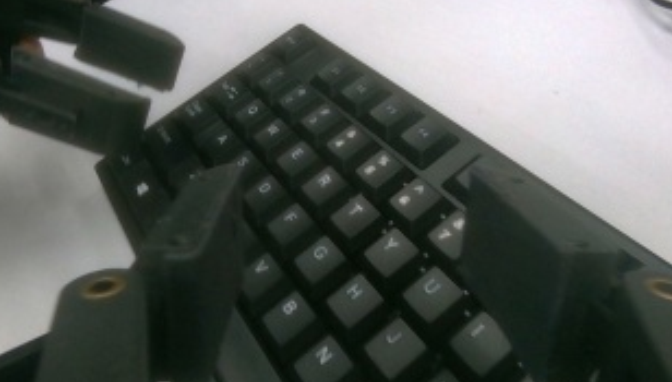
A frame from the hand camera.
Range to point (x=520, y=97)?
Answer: I'd estimate 208 millimeters.
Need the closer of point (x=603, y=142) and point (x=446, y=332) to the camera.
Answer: Should be point (x=446, y=332).
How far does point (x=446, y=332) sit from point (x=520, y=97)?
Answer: The distance is about 118 millimeters.
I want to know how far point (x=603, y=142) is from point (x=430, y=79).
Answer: About 78 millimeters.
